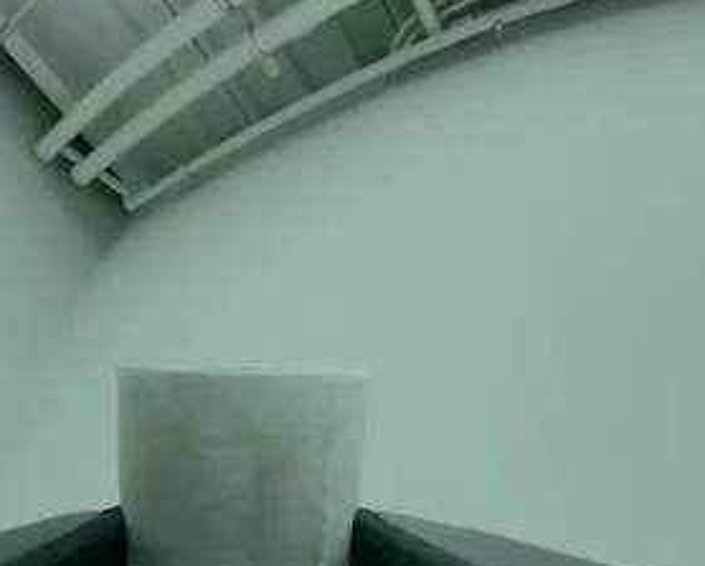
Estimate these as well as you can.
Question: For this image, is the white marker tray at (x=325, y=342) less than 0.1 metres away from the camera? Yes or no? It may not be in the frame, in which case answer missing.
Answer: missing

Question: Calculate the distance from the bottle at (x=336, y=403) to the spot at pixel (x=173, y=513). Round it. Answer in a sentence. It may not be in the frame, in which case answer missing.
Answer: missing

Question: What depth would a depth sensor at the camera report for the roll at (x=244, y=541)? Round it. Tell me briefly. It may not be in the frame, in which case answer missing.
Answer: Around 0.07 metres.

